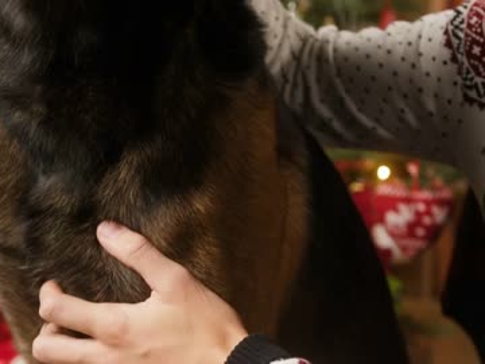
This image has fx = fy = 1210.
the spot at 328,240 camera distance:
102.2 cm
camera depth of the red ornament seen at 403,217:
155.8 cm
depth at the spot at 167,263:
91.1 cm
